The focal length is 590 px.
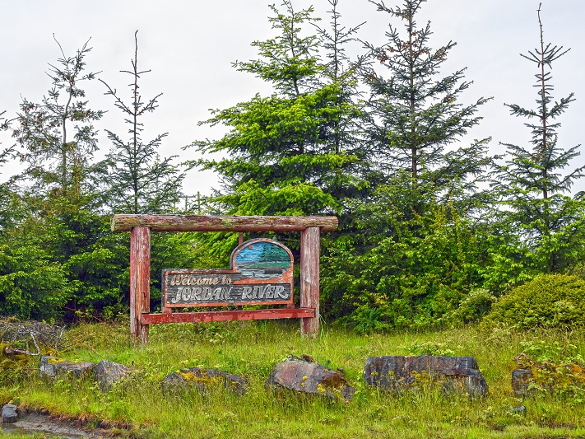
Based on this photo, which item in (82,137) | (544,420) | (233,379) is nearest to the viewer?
(544,420)

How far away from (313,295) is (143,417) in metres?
5.98

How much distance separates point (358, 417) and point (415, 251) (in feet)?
21.7

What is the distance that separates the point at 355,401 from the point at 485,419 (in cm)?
171

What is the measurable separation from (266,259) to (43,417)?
559cm

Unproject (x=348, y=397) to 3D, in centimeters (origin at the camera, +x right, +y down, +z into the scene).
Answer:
(78, 247, 815)

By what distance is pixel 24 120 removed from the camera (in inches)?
897

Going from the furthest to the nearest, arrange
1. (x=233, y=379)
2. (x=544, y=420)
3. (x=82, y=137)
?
(x=82, y=137), (x=233, y=379), (x=544, y=420)

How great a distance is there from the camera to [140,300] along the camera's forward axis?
39.0 ft

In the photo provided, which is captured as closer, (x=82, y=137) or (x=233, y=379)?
(x=233, y=379)

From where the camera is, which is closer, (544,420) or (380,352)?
(544,420)

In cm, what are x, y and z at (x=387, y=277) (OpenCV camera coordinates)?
(226, 139, 1398)

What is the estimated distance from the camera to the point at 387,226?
574 inches

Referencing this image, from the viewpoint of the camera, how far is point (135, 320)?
11.8 meters

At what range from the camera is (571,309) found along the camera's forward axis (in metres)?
9.98

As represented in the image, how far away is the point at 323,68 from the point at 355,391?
32.2 ft

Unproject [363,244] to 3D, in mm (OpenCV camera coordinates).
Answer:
(1858, 647, 15392)

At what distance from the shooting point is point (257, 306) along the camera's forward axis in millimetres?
15425

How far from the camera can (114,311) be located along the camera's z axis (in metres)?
16.0

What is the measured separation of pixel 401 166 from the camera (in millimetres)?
16177

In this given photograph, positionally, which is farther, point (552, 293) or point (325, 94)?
point (325, 94)

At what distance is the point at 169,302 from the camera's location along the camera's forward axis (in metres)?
11.9

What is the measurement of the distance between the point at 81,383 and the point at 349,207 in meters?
7.94
